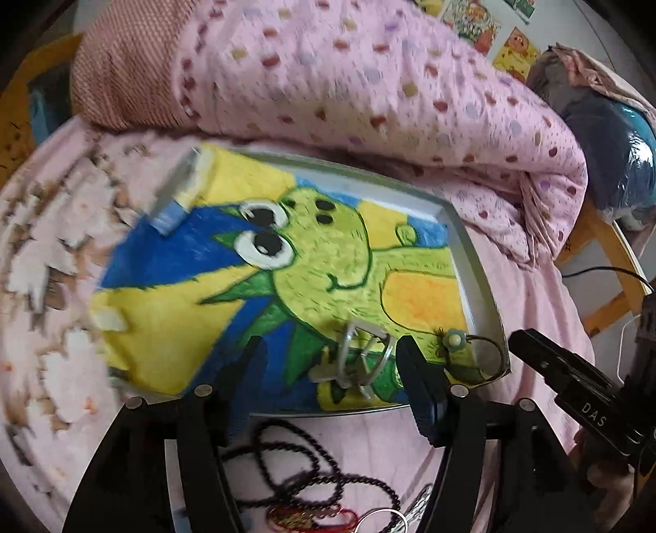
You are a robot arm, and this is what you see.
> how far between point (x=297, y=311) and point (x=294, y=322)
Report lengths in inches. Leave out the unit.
0.4
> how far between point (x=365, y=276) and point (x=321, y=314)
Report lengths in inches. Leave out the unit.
2.5
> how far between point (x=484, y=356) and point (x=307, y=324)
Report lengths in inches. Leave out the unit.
7.9
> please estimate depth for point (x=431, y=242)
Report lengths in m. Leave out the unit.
0.310
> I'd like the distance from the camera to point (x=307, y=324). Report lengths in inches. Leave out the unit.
7.9
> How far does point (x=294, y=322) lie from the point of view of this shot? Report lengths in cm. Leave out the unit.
19.9
